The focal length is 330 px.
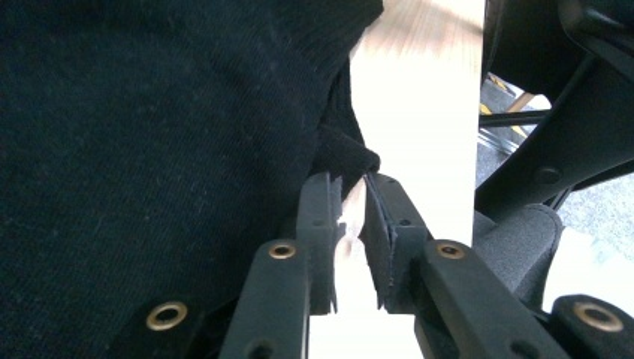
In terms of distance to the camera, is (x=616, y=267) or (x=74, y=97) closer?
(x=74, y=97)

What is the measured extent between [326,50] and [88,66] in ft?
0.334

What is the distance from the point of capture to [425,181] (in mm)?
142

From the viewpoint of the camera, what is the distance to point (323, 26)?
0.530 feet

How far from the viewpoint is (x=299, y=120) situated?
0.130 metres

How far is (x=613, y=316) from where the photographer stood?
54 millimetres

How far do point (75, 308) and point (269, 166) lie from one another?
6.5 centimetres

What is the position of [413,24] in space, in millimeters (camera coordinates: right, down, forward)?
(58, -93, 194)

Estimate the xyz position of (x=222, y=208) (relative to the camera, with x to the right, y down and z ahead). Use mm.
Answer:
(-29, 9, 98)

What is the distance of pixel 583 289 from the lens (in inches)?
7.85

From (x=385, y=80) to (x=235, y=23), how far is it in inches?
2.98

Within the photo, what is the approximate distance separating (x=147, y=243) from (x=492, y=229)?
206mm

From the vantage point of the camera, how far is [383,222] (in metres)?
0.079

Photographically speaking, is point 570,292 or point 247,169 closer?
point 247,169

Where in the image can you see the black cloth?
(150, 112)

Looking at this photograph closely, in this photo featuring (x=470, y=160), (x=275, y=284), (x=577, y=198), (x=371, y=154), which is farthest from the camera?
(x=577, y=198)

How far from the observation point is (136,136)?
0.096 metres

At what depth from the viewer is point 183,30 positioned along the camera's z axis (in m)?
0.115
